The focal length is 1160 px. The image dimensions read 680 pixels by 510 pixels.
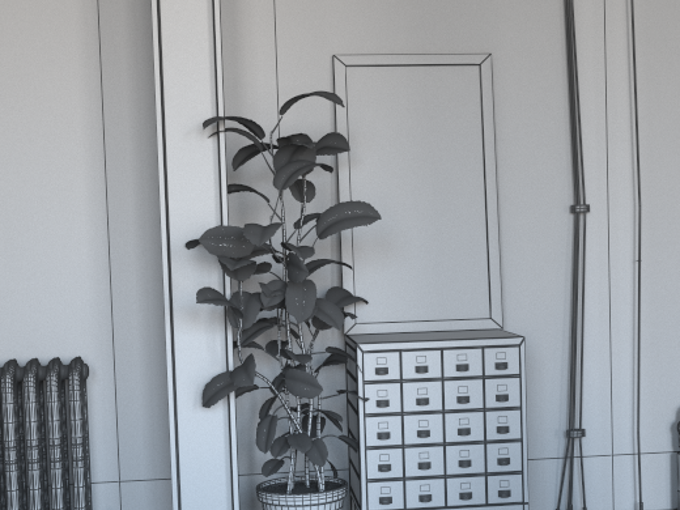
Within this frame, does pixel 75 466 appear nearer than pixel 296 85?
Yes

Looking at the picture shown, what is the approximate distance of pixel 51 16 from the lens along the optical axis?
5.88 meters

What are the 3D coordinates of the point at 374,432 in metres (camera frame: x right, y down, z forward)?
(0.16, 0.82, 5.34)

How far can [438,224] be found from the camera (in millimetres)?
5933

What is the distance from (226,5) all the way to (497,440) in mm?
2550

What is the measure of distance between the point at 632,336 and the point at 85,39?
3201mm

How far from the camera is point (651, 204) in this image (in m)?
6.13

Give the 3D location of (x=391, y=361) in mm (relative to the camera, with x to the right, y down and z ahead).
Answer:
(239, 494, 5343)

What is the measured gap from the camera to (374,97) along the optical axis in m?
5.96

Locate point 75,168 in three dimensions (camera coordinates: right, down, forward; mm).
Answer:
(-1318, -430, 5890)

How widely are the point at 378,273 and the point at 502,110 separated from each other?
1.08m

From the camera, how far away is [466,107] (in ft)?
19.7

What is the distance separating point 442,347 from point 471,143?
1.20 metres

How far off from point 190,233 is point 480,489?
1.80 m

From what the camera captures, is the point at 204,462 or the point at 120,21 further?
the point at 120,21

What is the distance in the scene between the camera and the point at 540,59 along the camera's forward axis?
6077 mm

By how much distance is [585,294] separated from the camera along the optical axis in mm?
6097

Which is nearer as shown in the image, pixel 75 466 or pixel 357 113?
pixel 75 466

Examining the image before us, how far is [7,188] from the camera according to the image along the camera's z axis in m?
5.86

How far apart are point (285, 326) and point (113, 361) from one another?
1.05 metres

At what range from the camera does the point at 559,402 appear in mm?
6090
